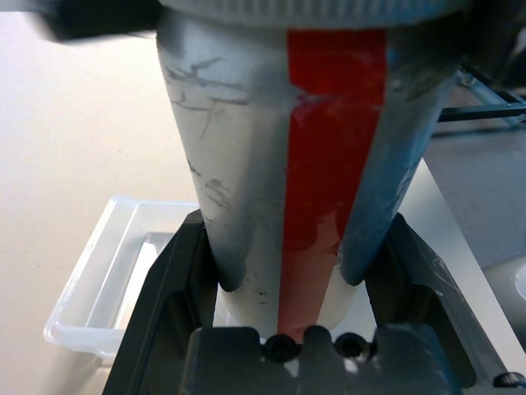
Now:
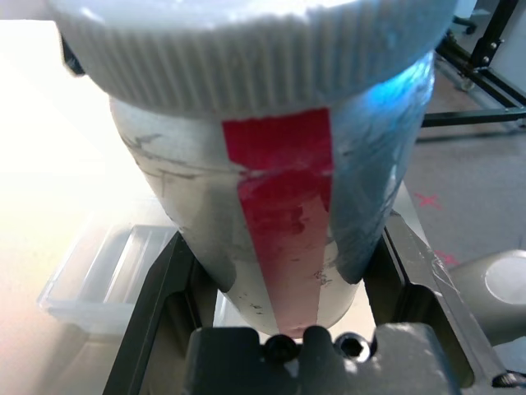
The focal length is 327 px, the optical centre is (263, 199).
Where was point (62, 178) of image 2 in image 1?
[63, 187]
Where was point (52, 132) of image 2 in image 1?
[50, 135]
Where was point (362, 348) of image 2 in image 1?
on the gripper
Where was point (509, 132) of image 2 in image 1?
[511, 128]
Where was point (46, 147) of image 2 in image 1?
[45, 152]
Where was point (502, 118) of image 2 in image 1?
[504, 113]
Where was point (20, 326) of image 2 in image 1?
[23, 357]
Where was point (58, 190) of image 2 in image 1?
[60, 199]
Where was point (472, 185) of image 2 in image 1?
[476, 182]
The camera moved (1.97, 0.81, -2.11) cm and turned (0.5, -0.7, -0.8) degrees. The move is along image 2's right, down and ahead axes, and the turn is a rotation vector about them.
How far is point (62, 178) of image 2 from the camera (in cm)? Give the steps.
Match in image 1: (63, 187)
Lens distortion: small
Corrected for the turn = (63, 187) rotated by (-0.5, 0.7, 0.8) degrees = (69, 187)
Shift in y = 187 - 178 = 9 px, too small to triangulate
Depth: about 29.9 cm
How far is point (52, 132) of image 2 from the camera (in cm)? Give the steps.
Match in image 1: (50, 135)
Lens distortion: small
Corrected for the turn = (50, 135) rotated by (-0.5, 0.7, 0.8) degrees = (57, 136)
Shift in x = 57 - 52 = 5 px, too small to triangulate
Depth: about 35.3 cm
